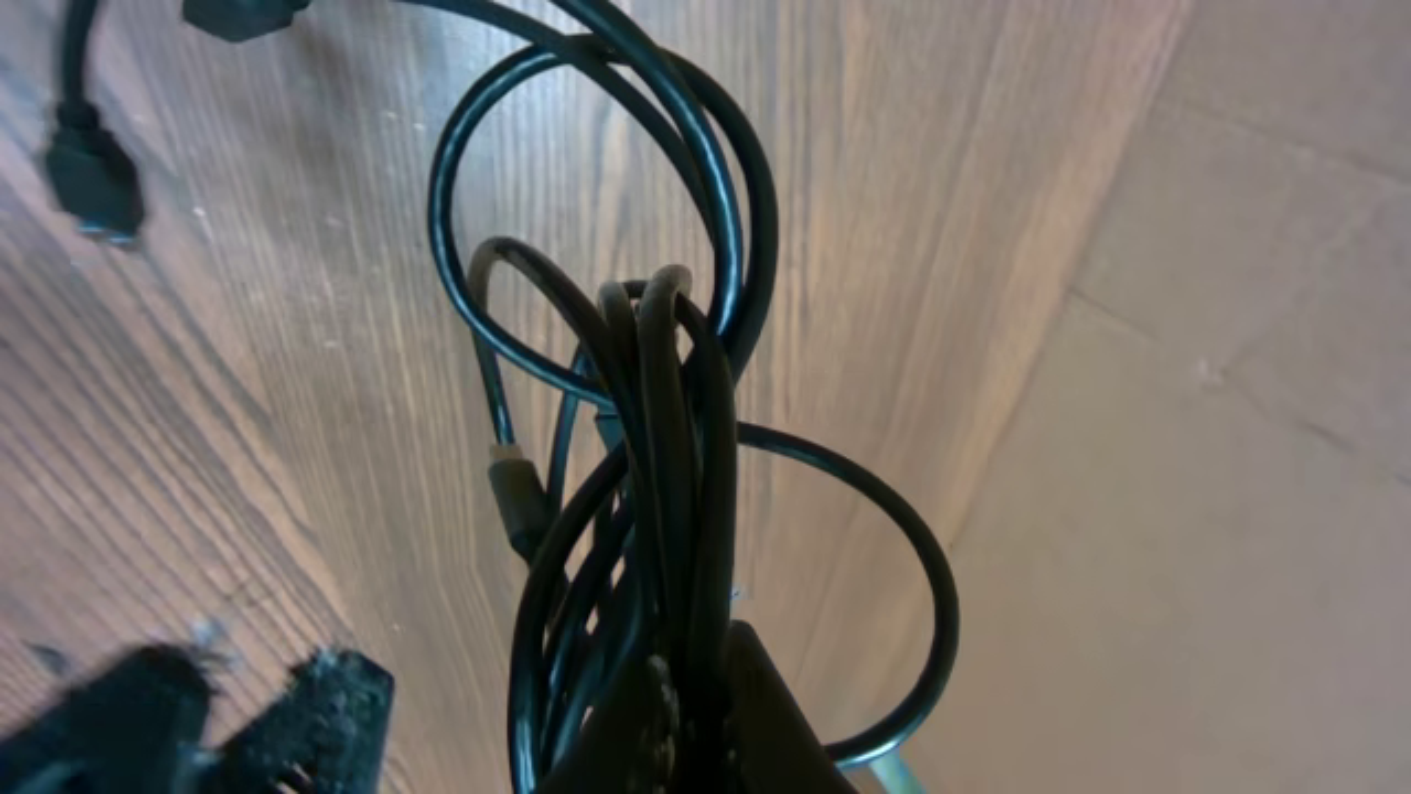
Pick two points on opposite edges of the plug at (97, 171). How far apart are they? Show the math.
Real size ≈ 2.6 cm
Edges: (58, 200), (124, 152)
Size in pixels = √((124 − 58)² + (200 − 152)²) = 82 px
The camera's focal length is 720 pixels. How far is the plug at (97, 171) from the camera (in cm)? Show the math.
Distance from the camera = focal length × real size ÷ size in pixels = 720 × 2.6 ÷ 82 = 22.8 cm
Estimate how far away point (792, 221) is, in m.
0.378
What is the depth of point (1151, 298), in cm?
50.4
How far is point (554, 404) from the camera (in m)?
0.374
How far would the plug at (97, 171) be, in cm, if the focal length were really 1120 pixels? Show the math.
Distance from the camera = focal length × real size ÷ size in pixels = 1120 × 2.6 ÷ 82 = 35.5 cm
